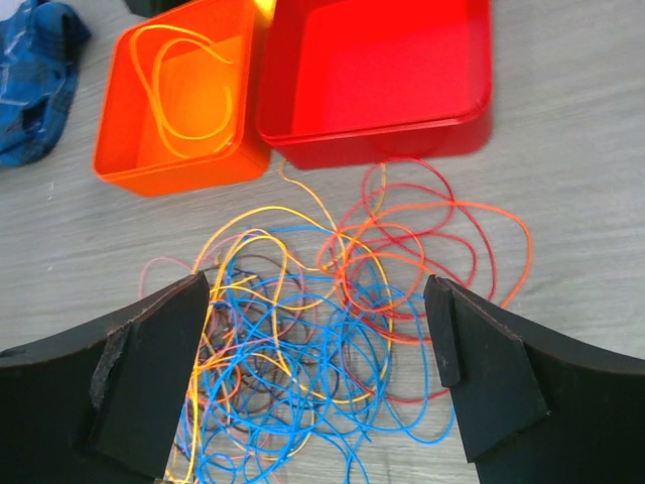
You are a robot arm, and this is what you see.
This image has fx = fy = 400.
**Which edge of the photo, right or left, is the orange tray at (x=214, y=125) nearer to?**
Left.

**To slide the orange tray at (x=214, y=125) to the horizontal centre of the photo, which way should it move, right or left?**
Right.

